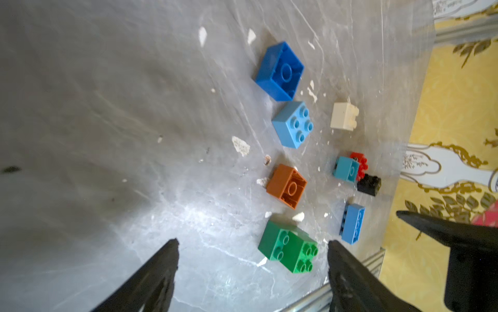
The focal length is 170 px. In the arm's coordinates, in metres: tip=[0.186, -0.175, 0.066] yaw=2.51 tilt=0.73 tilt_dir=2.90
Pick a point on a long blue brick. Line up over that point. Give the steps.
Long blue brick: pixel (353, 227)
Spot straight below the gripper: (204, 206)
Error right in the image ≈ 0.265 m
Error up in the image ≈ -0.123 m
Image right, in the arm's axes = (cos(yaw), sin(yaw)) = (cos(2.51), sin(2.51)) = (-0.807, 0.590)
Image up, in the arm's axes = (-sin(yaw), cos(yaw)) = (-0.590, -0.807)
Move = error right × image right + error up × image up = 0.265 × (-0.807, 0.590) + (-0.123) × (-0.590, -0.807) = (-0.141, 0.256) m
New position = tip + move = (0.186, -0.175) + (-0.141, 0.256) = (0.045, 0.081) m
Length of the move = √((-0.141)² + 0.256²) = 0.292 m
Lined up to begin with (within 0.02 m)? 0.292 ≥ 0.02, so no
